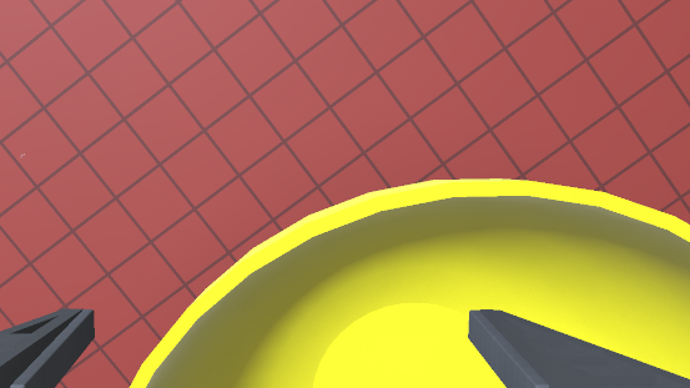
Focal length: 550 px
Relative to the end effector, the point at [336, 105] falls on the right.
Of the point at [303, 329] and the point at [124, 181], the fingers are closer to the point at [303, 329].
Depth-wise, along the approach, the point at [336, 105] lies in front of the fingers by 7 cm.
